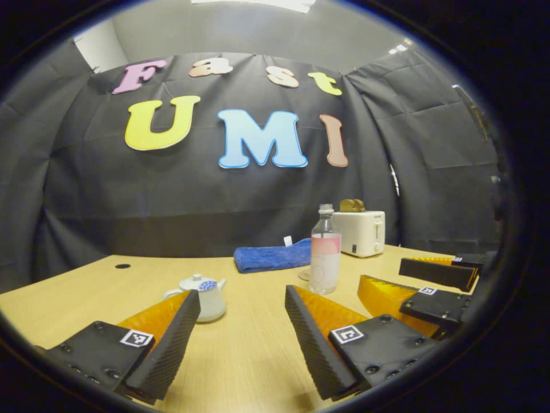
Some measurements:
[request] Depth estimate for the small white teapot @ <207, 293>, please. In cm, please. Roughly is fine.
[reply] about 23 centimeters
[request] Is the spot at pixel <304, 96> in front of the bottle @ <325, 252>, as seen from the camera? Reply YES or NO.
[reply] NO
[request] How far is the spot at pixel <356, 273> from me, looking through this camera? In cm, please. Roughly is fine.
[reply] about 43 centimeters
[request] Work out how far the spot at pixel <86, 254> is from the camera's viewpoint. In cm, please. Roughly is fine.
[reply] about 43 centimeters
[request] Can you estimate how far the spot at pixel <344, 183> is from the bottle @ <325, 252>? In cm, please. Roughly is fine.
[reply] about 60 centimeters
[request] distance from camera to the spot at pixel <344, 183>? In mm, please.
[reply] about 836 millimeters
